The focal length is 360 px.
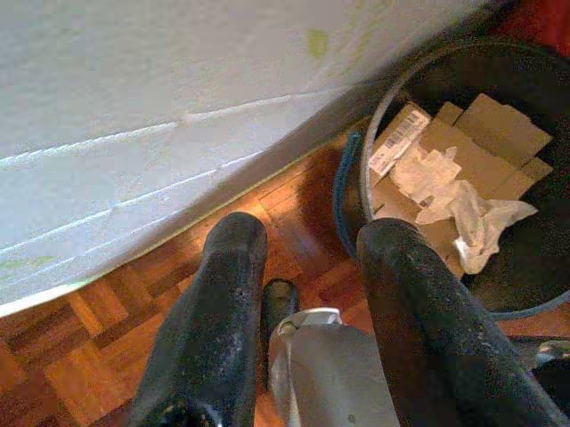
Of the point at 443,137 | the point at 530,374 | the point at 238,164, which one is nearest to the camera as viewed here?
the point at 530,374

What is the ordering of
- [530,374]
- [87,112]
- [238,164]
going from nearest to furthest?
[530,374], [87,112], [238,164]

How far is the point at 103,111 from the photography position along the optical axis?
0.441 feet

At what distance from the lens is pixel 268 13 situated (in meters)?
0.140

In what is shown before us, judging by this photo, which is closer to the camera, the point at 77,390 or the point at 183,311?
the point at 183,311

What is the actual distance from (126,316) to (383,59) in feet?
1.772

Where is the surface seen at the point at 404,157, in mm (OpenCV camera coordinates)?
(163, -78, 503)

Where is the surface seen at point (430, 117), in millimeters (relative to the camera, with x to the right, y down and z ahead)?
(185, -123, 465)

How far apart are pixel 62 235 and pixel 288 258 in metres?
0.408

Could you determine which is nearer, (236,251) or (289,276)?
(236,251)

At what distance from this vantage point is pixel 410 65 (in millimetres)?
400

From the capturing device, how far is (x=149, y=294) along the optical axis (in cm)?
59.7

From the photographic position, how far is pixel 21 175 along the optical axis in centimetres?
14.2

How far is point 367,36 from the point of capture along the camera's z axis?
0.236 metres

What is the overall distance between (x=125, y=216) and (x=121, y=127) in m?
0.162

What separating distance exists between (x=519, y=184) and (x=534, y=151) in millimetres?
46

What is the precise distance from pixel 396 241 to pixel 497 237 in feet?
1.564

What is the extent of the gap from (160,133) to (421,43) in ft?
0.928

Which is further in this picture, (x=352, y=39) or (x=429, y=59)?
(x=429, y=59)

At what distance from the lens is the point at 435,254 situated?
0.259ft

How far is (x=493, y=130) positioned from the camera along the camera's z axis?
46.0 centimetres

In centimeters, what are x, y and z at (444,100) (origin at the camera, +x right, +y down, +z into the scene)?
(20.6, -14.8, 47.1)

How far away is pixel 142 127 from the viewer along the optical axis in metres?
0.162
